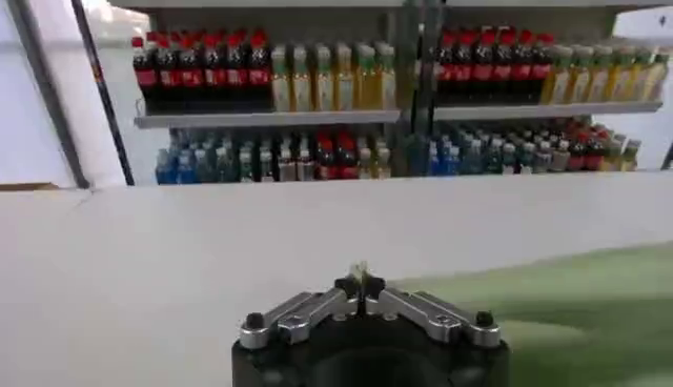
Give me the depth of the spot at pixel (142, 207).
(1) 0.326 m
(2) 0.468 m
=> (2) 0.468 m
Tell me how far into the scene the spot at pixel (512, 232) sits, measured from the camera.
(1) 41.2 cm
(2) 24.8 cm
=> (1) 41.2 cm
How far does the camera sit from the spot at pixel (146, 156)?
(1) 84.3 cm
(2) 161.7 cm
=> (2) 161.7 cm
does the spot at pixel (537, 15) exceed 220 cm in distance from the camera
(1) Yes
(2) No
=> (2) No
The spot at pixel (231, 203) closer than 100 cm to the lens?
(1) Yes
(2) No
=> (1) Yes
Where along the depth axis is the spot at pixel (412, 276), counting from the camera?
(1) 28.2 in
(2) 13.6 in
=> (2) 13.6 in
